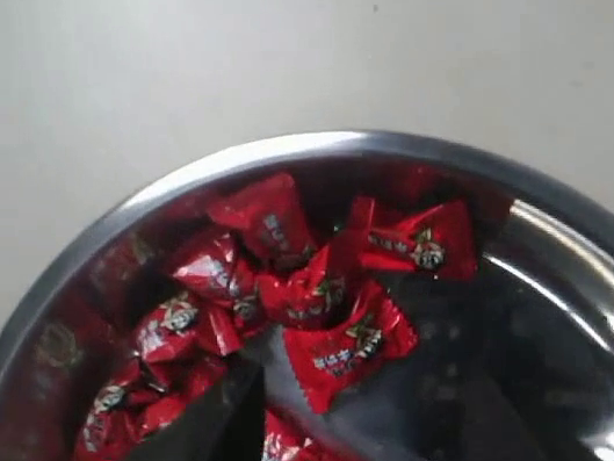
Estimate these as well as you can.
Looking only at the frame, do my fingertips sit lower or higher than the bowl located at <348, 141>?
In the frame, the fingertips appear lower than the bowl located at <348, 141>.
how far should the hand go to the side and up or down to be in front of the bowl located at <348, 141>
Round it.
0 cm to the left and 4 cm up should do it.
